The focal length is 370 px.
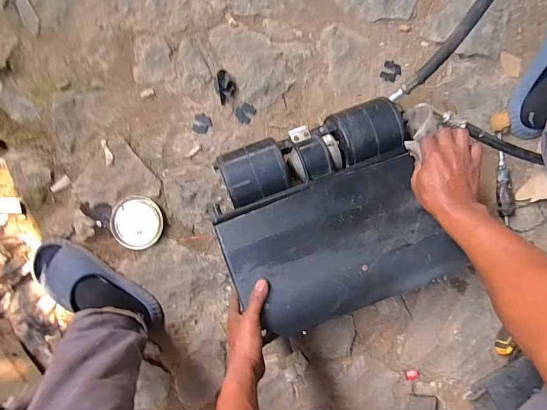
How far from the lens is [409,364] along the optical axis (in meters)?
0.717

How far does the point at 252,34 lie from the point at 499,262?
61.9 cm

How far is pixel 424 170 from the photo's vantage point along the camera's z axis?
527 millimetres

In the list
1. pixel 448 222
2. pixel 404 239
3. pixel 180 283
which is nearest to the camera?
pixel 448 222

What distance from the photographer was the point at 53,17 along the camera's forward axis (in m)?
0.781

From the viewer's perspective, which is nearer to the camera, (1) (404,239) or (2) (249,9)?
(1) (404,239)

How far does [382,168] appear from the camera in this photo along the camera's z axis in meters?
0.597

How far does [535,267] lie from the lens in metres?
0.362

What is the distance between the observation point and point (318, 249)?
56.3cm

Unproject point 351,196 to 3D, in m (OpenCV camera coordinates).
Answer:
(0.122, -0.011, 0.579)

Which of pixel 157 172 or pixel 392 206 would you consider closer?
pixel 392 206

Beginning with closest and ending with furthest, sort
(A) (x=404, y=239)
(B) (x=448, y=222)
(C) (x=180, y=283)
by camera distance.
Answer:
(B) (x=448, y=222)
(A) (x=404, y=239)
(C) (x=180, y=283)

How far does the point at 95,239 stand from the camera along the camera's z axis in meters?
0.767

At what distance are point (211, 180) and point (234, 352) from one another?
36.3 centimetres

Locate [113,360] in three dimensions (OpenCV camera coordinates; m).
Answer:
(-0.235, 0.229, 0.520)

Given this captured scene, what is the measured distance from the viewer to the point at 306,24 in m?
0.766

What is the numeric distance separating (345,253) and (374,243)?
0.048 m

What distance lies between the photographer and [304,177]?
63.6 centimetres

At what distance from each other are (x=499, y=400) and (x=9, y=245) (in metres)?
0.982

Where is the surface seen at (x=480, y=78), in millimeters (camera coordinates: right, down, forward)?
(405, -243, 745)

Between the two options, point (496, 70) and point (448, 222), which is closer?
point (448, 222)

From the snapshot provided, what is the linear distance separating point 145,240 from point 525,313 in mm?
632

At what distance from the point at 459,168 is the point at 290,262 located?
0.892ft
